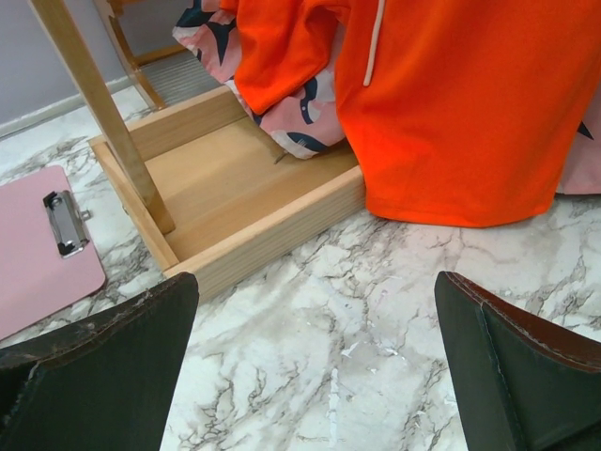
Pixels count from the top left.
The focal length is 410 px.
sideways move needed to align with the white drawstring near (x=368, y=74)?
4.1 centimeters to the right
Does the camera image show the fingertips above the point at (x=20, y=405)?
yes
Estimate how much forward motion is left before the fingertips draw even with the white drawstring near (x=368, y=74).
31.0 centimeters
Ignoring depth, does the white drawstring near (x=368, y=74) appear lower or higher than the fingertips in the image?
higher
